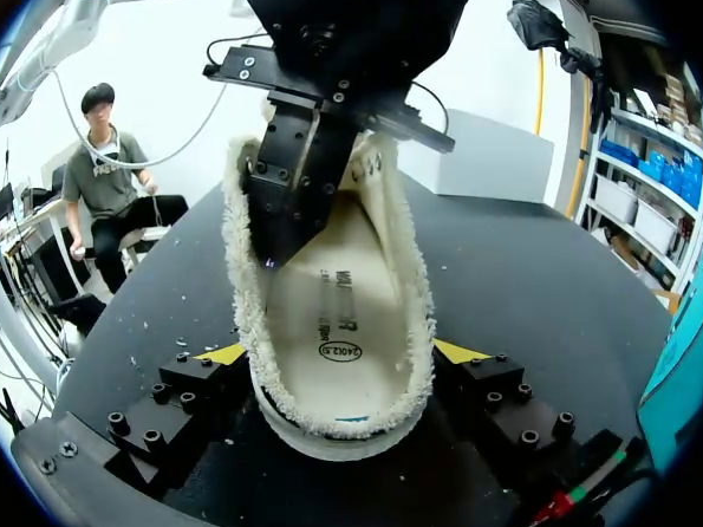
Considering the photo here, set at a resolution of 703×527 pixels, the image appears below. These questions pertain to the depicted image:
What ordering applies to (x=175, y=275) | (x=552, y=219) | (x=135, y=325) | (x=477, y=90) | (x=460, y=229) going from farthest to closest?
(x=477, y=90) > (x=552, y=219) > (x=460, y=229) > (x=175, y=275) > (x=135, y=325)

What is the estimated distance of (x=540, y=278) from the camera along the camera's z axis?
0.192 m

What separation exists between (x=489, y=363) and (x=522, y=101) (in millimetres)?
2141

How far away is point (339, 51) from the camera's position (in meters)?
0.080

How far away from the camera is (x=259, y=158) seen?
10.9cm

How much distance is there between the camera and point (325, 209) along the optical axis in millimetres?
119

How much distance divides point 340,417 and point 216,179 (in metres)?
1.736

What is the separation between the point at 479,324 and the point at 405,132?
126mm

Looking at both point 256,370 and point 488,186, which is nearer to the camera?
point 256,370

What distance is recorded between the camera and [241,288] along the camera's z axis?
3.43 inches

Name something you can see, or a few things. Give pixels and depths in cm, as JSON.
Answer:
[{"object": "insole", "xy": [343, 313], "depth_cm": 12.0}]

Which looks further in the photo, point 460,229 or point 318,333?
point 460,229

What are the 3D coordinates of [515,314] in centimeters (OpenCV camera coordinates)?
(12.2, 3.9, 15.3)

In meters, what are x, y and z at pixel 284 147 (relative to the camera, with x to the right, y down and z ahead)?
(-0.032, -0.056, 0.108)

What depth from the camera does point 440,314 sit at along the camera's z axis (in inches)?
6.12

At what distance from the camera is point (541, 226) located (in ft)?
0.998

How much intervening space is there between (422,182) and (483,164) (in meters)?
0.117

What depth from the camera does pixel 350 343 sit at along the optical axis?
0.103 m
